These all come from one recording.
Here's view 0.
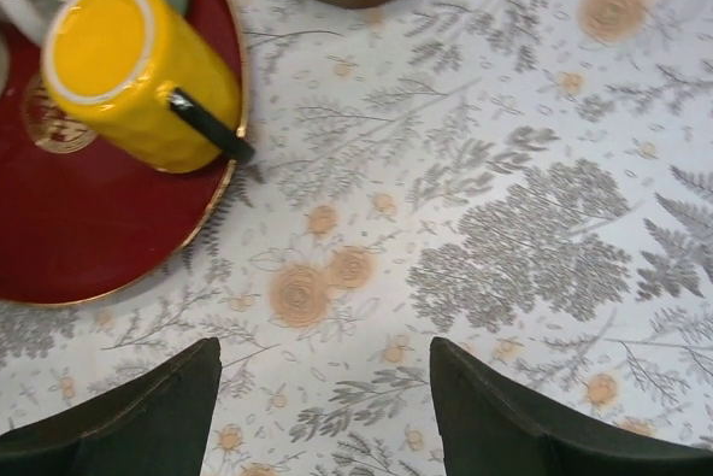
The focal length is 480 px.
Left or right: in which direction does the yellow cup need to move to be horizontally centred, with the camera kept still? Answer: right
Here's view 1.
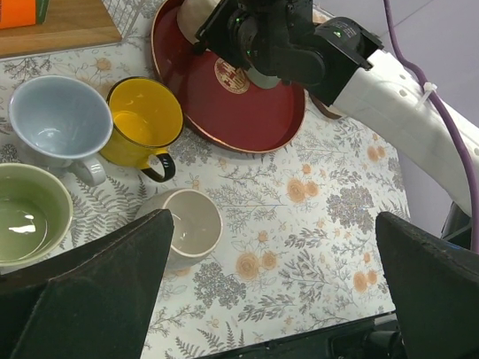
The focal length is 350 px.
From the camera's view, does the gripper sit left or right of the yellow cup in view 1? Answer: right
